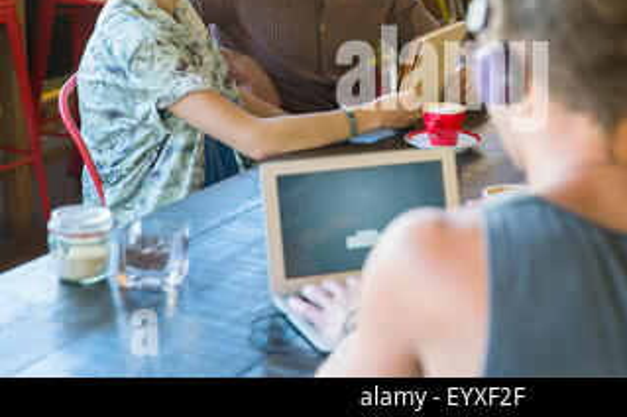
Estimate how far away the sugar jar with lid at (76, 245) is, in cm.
156.0
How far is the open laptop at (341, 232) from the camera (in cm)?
155.0
